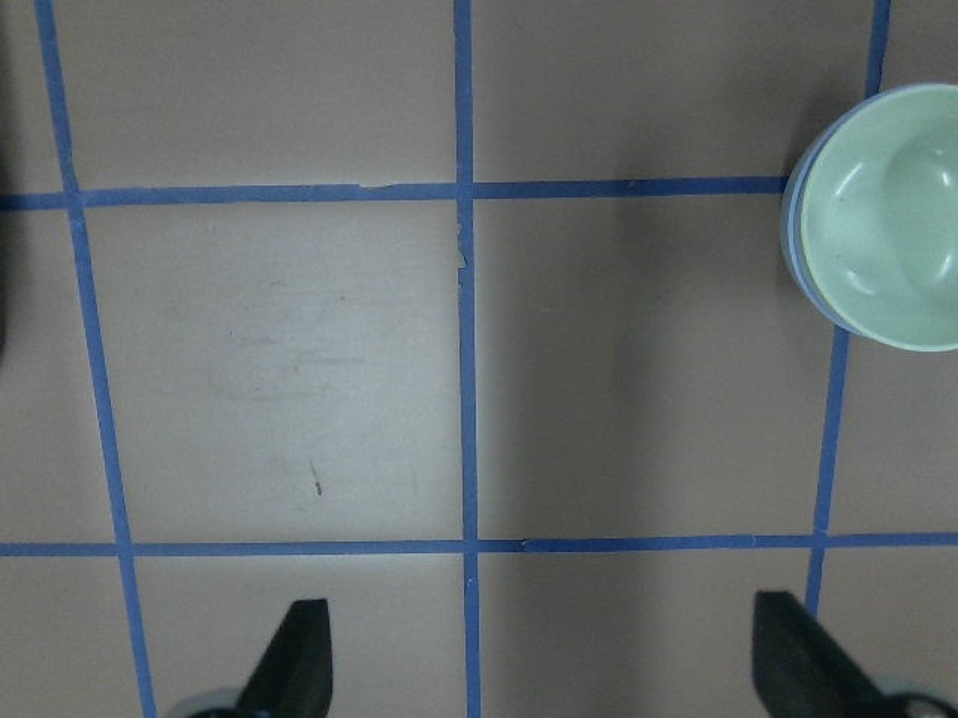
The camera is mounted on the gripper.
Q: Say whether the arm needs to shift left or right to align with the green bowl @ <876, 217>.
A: Right.
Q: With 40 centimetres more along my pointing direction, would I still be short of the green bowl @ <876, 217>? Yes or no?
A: no
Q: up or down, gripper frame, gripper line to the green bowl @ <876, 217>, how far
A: 11.4 centimetres up relative to the gripper axis.
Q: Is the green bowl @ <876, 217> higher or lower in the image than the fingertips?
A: The green bowl @ <876, 217> is higher in the image.
